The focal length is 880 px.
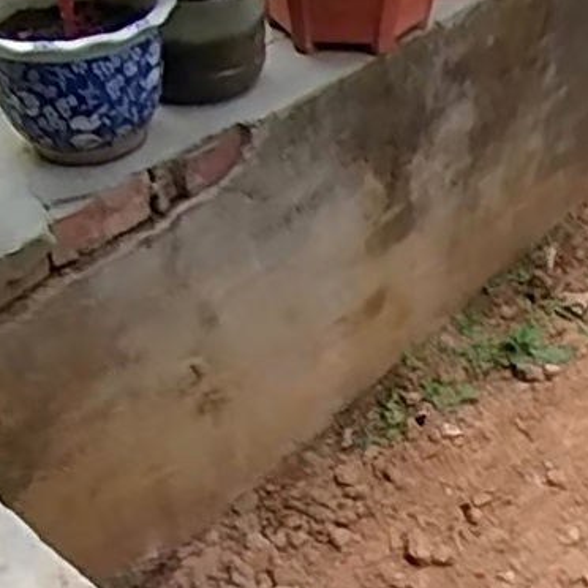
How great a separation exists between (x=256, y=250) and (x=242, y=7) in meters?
0.29

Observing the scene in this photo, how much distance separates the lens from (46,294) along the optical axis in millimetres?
835

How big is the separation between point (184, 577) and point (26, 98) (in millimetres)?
686

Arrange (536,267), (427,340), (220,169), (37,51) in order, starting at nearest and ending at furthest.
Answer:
1. (37,51)
2. (220,169)
3. (427,340)
4. (536,267)

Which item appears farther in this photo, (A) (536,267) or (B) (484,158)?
(A) (536,267)

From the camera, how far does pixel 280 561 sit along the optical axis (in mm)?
1222

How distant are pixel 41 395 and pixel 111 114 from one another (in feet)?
0.96

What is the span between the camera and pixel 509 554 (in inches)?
48.47

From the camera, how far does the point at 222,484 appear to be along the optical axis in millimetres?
1289

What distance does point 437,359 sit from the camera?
61.19 inches

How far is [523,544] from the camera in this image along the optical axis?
1.24 m

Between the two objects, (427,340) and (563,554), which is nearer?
(563,554)

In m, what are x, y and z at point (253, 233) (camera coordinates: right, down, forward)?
(-0.049, -0.073, 1.056)

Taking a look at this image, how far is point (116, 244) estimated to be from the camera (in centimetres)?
90.1

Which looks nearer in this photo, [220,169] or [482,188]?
[220,169]

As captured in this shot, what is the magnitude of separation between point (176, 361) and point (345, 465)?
16.87 inches

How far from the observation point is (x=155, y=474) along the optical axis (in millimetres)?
1128

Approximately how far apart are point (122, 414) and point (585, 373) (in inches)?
33.58

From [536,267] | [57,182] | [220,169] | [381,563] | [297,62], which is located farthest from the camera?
[536,267]

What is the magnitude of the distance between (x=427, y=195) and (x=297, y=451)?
0.45 meters

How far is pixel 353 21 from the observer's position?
1.08 meters

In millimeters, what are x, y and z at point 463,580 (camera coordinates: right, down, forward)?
(229, 387, 1202)

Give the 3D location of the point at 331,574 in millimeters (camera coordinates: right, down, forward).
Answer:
(50, 381, 1209)
